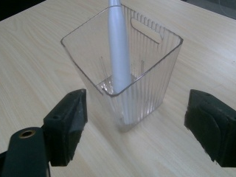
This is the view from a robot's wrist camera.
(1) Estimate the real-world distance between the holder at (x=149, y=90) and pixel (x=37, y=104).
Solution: 19.6 centimeters
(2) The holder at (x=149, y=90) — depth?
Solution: 17.4 centimeters
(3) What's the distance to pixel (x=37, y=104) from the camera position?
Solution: 27.2 centimeters
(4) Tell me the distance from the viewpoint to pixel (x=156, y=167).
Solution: 19.9 centimeters
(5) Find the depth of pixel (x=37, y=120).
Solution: 25.4 centimeters
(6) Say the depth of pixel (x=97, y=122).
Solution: 24.2 centimeters
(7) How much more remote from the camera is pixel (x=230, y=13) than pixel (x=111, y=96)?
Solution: 127.6 centimeters
